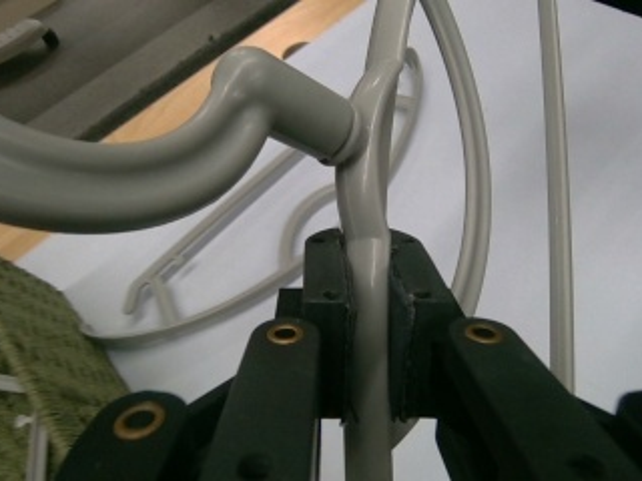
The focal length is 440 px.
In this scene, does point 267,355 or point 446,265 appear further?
point 446,265

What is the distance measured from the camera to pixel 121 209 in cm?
6.2

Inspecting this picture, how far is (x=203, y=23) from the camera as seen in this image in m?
1.562

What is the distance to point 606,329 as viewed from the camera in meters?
0.315

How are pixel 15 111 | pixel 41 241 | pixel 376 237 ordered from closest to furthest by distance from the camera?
pixel 376 237 → pixel 41 241 → pixel 15 111

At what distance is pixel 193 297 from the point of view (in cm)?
36.7

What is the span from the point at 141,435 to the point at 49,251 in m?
0.426

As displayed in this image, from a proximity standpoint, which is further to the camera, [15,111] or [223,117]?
[15,111]

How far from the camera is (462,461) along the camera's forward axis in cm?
6.8

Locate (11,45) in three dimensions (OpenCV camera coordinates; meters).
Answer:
(-1.063, -0.671, 1.468)

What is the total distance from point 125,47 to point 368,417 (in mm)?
1781

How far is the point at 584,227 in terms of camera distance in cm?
35.6

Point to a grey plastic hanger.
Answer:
(370,189)

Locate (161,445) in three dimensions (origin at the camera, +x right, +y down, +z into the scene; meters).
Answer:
(-0.020, 0.025, 0.053)

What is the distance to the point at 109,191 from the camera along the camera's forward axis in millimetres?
61

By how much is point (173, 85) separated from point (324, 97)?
1.507 metres

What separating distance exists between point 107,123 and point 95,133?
50 millimetres

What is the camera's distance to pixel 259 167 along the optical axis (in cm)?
42.8
